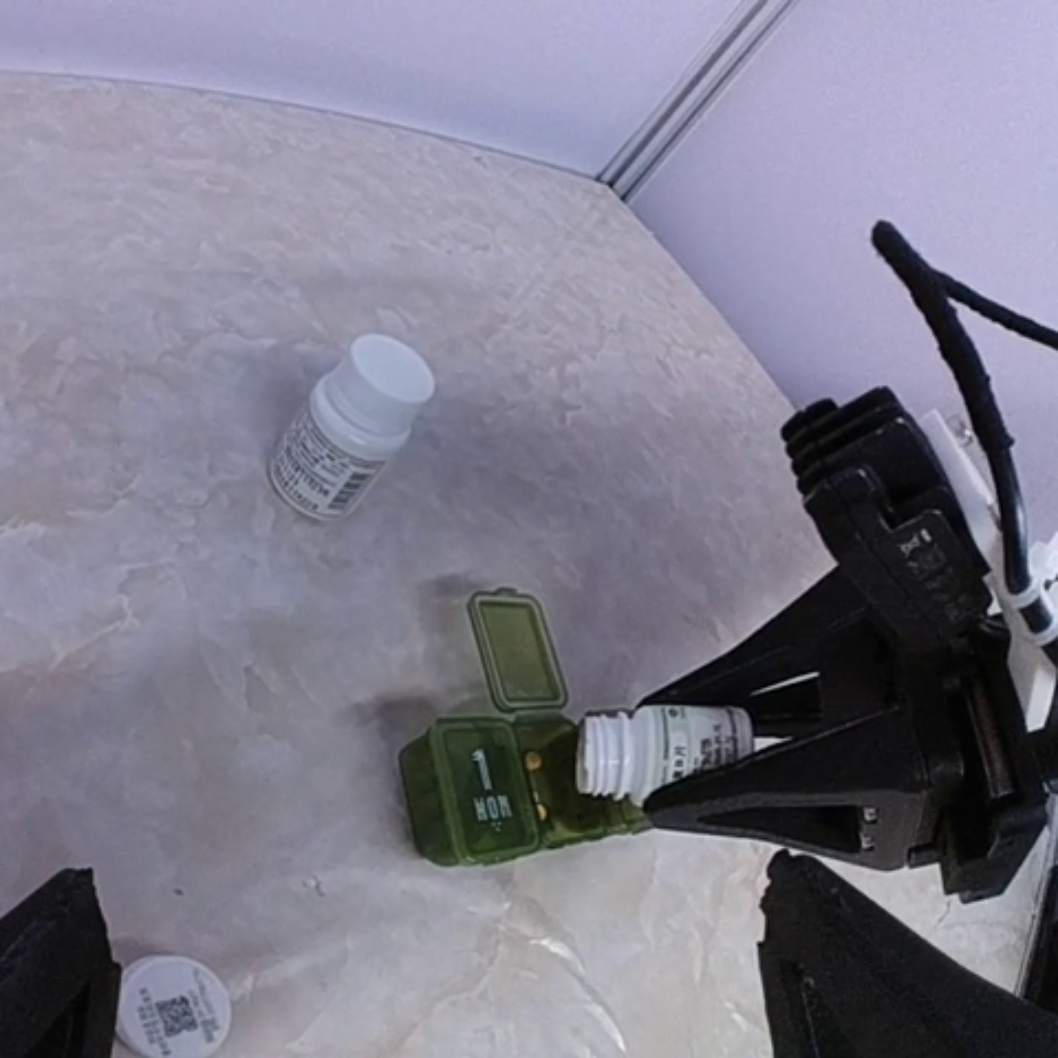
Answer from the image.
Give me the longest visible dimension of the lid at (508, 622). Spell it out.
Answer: four centimetres
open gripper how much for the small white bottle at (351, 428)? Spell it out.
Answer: three centimetres
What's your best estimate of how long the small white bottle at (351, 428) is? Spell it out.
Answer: six centimetres
